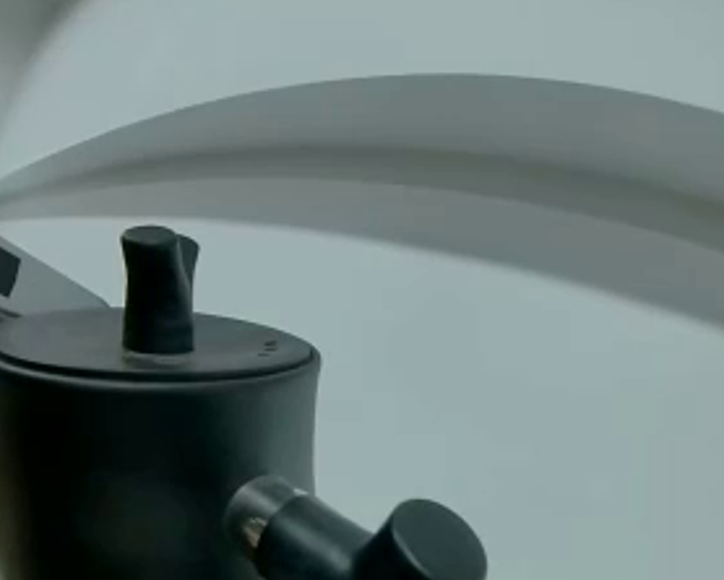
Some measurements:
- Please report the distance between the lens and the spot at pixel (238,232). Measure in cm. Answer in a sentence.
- The spot at pixel (238,232) has a depth from the camera of 80.5 cm.
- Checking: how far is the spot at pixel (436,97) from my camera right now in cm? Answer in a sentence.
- The picture puts the spot at pixel (436,97) at a depth of 51.7 cm.
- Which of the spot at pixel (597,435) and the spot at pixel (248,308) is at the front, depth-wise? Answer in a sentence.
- Comparing the spot at pixel (597,435) and the spot at pixel (248,308), the smaller distance from the camera belongs to the spot at pixel (597,435).
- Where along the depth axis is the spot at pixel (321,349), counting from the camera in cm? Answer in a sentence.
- The camera sees the spot at pixel (321,349) at a depth of 62.5 cm.
